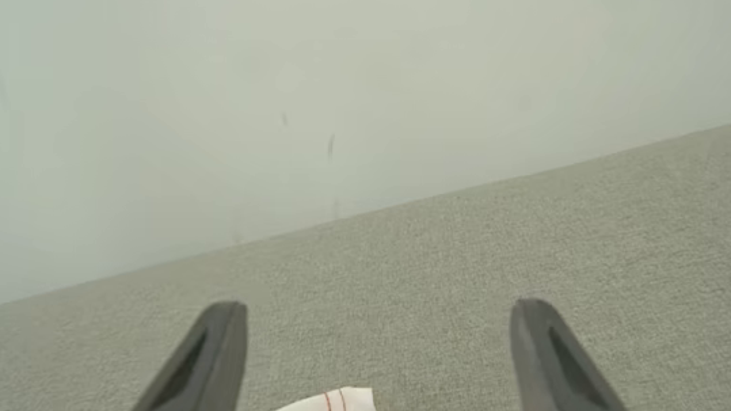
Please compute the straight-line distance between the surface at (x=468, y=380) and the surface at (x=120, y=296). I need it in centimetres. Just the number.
26.4
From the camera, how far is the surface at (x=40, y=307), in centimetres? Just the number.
46.1
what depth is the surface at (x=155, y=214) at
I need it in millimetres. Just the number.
638
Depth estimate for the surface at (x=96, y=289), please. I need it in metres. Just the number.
0.461
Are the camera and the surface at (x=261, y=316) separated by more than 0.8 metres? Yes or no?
No
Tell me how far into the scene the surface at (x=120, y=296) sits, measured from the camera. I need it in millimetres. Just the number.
436
